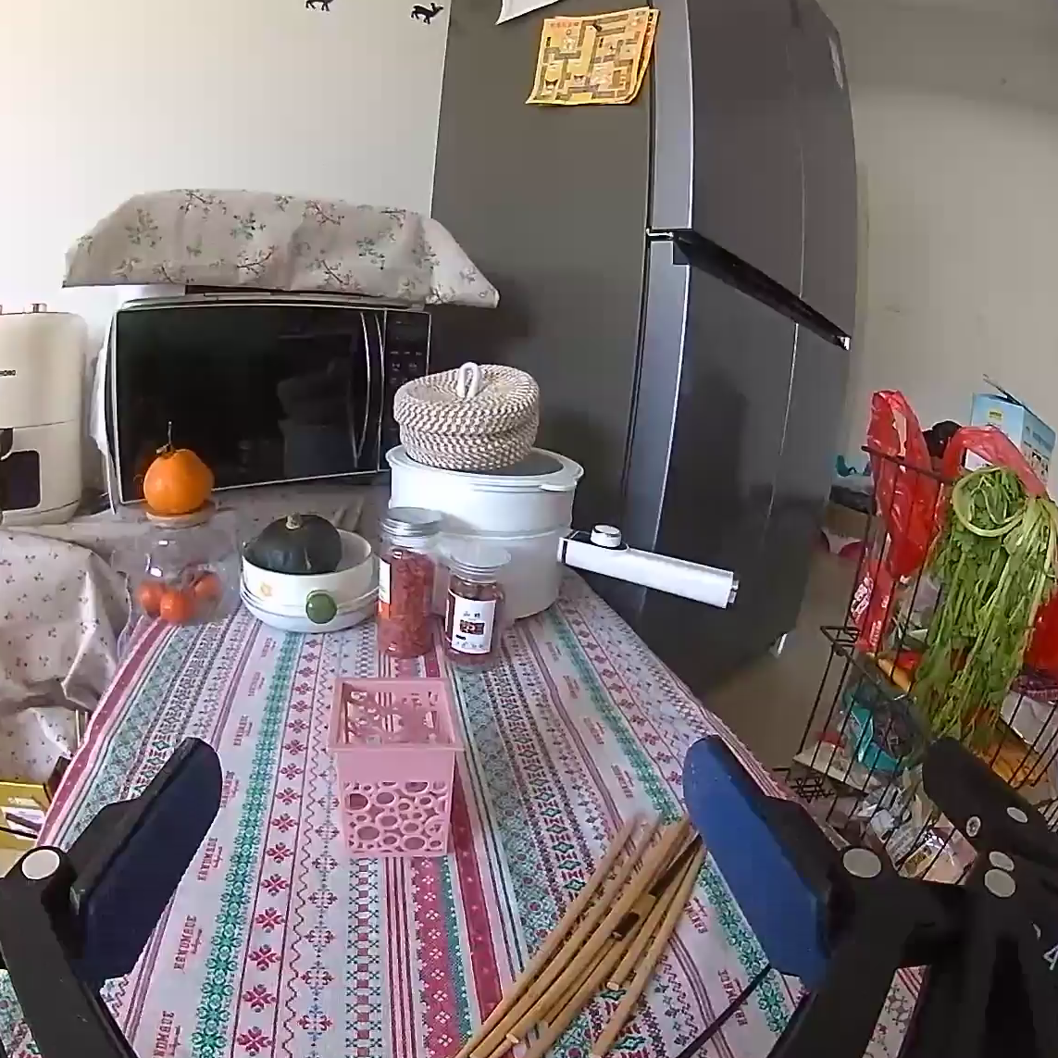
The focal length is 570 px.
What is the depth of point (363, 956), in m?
0.275
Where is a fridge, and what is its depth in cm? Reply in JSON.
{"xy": [668, 246], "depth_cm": 62.6}
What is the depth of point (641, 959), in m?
0.273
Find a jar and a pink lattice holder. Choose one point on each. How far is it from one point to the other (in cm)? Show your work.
Jar: at (411, 530), depth: about 55.0 cm
Pink lattice holder: at (406, 802), depth: about 33.0 cm
Difference in the image plane: about 18.5 cm
Depth difference = 55.0 - 33.0 = 22.0 cm
Straight-line distance = sqrt(difference in the image plane^2 + depth difference^2) = sqrt(18.5^2 + 22.0^2) = 28.7 cm
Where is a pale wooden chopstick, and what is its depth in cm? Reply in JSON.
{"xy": [617, 844], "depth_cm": 36.1}
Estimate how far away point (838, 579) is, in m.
1.913
